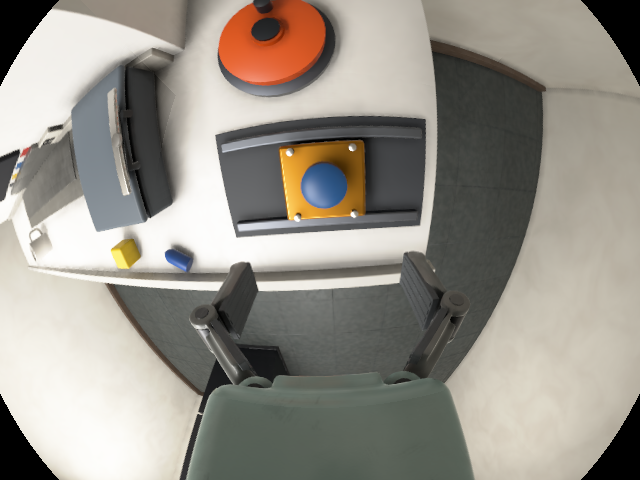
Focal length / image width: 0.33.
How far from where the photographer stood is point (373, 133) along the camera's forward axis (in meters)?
0.222

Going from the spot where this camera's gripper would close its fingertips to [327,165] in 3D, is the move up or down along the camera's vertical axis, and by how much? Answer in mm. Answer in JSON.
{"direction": "up", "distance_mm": 94}

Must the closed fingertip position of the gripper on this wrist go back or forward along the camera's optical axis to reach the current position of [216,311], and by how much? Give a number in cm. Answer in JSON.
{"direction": "back", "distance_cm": 4.2}

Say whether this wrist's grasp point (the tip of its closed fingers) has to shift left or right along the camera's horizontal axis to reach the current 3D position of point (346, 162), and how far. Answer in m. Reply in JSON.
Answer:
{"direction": "right", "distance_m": 0.024}

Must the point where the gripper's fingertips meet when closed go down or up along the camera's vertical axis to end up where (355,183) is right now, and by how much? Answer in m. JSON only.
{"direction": "up", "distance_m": 0.084}

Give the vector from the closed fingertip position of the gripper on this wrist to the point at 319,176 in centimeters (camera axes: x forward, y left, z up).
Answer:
(7.0, 0.5, 8.3)

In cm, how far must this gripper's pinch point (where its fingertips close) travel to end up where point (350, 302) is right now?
153.3

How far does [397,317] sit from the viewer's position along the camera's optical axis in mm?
1672

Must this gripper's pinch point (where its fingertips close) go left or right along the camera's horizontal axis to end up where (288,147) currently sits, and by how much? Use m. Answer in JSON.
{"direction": "left", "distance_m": 0.039}

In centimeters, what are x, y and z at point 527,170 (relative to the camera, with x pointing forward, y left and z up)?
(102.8, -159.9, 53.6)

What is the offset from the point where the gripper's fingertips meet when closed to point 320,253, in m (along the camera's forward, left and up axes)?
(0.179, 0.004, 0.001)

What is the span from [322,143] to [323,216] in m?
0.085

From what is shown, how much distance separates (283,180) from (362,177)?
8.9 centimetres

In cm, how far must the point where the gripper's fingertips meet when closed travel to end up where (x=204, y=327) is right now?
8.0

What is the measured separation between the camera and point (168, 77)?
0.608ft

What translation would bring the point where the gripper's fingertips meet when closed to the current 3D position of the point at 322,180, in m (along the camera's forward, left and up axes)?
(0.072, 0.002, 0.080)

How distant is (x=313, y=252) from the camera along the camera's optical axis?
31.3cm

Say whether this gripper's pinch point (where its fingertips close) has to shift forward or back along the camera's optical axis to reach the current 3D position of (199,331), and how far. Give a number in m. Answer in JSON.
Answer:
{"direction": "back", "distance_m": 0.049}

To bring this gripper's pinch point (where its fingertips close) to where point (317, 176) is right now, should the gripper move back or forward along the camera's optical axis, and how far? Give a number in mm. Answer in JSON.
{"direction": "forward", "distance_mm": 70}

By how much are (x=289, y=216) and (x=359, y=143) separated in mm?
117
